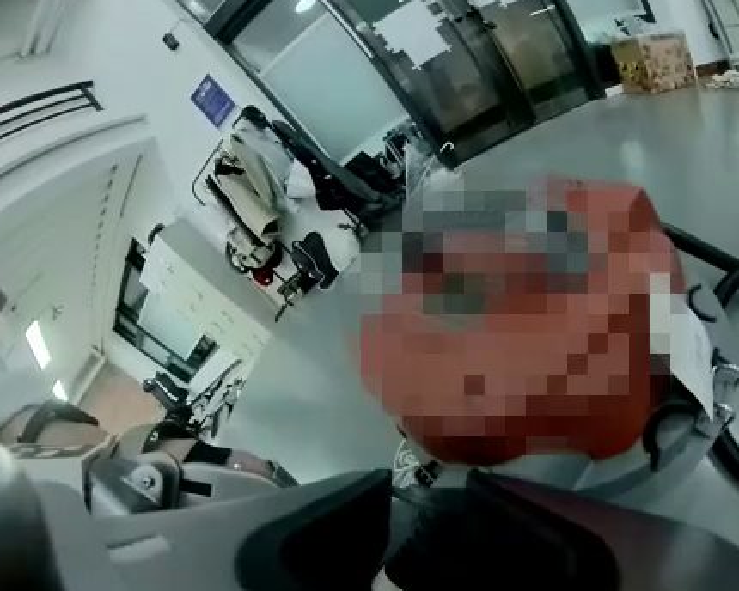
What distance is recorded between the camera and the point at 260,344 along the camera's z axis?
3610mm

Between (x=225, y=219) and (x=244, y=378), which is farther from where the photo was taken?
(x=244, y=378)

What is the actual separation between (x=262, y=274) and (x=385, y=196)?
149.3 centimetres

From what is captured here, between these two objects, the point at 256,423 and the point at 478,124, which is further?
the point at 478,124

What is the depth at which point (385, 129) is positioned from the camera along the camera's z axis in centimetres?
247.3

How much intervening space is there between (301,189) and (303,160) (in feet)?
0.866

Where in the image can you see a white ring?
(404,579)

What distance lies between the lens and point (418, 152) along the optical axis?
2.185 m

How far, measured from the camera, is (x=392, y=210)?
2439 millimetres

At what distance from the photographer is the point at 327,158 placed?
225.9 centimetres

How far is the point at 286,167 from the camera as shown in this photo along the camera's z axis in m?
2.223

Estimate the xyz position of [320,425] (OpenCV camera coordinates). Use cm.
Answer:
(-24.3, 57.5, 110.3)

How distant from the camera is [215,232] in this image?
8.838 ft

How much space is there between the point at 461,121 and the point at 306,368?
2.530 meters

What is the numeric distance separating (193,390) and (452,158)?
661.0 cm

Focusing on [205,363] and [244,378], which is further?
[205,363]

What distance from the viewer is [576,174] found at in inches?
40.11

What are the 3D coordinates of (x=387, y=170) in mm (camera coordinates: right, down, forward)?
(161, -1423, 2937)
